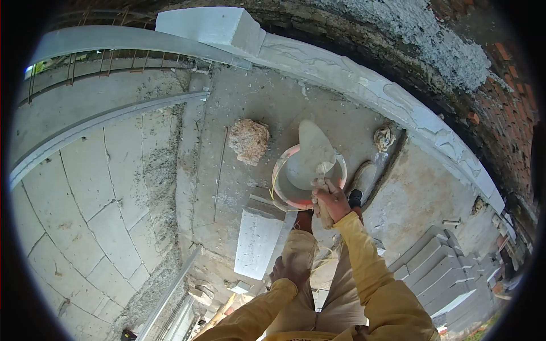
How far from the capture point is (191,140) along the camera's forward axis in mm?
870

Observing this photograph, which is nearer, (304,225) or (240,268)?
(304,225)

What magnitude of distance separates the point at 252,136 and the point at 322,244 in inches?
34.16

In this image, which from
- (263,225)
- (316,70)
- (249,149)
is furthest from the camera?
(263,225)

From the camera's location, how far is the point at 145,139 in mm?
627

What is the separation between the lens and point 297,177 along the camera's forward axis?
2.628ft

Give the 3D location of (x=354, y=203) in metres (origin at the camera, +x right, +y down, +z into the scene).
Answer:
(0.369, 0.182, 0.760)

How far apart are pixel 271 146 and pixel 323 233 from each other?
0.644m

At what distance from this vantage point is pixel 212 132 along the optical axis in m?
0.883

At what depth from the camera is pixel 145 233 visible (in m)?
0.790

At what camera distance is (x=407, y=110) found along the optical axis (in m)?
0.444

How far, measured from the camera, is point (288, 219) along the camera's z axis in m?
1.067

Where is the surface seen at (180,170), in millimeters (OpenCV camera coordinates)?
(-608, 31, 980)

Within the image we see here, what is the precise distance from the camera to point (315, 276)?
1.140 metres

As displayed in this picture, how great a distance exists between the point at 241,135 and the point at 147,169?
548 millimetres

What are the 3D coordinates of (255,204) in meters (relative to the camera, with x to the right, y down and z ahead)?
(-0.104, 0.184, 0.819)

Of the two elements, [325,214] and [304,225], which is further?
[304,225]

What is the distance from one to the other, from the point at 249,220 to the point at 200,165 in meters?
0.461

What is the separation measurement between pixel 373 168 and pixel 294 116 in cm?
46.7

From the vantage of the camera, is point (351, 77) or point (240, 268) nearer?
point (351, 77)

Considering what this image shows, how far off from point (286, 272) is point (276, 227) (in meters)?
0.314

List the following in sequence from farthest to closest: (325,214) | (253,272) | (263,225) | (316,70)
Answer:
(253,272) > (263,225) > (316,70) > (325,214)

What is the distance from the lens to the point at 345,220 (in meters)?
0.378
